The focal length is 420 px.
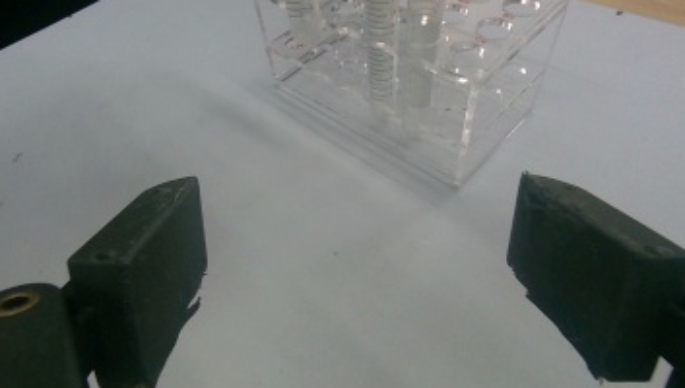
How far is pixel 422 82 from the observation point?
0.213 meters

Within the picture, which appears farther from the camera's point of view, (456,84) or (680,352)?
(456,84)

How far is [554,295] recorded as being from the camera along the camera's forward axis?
90mm

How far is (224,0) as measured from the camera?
1.253 feet

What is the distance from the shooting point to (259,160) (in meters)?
0.258

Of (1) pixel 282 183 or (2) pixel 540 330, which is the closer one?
(2) pixel 540 330

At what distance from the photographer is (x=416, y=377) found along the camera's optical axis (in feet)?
0.572

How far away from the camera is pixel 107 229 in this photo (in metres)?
0.074

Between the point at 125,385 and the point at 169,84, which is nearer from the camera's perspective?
the point at 125,385

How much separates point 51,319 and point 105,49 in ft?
1.173

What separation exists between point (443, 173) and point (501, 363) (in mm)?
105

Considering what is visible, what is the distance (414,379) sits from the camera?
174 millimetres

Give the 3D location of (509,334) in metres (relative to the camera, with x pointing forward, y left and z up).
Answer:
(0.183, -0.072, -0.061)

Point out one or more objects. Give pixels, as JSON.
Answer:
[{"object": "clear rack", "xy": [488, 80]}]

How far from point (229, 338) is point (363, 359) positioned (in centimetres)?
6.2

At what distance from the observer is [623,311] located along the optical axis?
0.074 metres

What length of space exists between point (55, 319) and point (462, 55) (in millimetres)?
183

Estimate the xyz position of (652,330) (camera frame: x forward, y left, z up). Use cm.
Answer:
(7.4, -5.4, -2.4)
